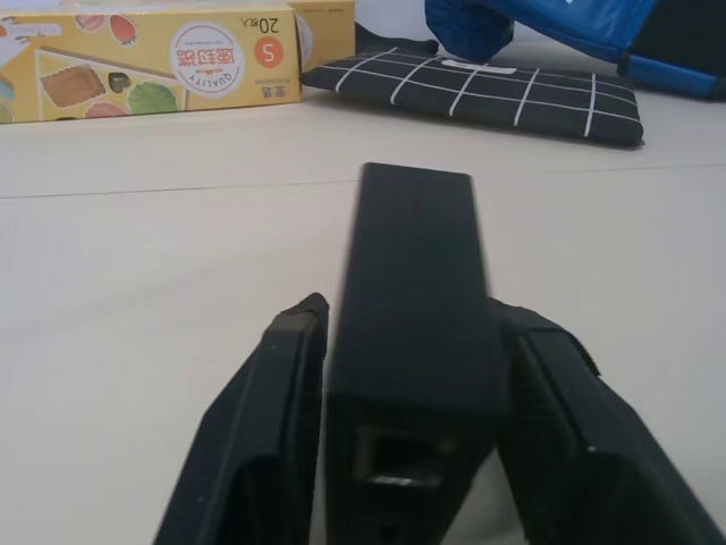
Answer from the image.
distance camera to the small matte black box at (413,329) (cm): 7.1
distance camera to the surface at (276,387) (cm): 6.7
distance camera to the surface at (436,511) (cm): 7.4
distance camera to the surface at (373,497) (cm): 7.3
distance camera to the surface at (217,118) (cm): 29.8
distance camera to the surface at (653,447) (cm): 6.1
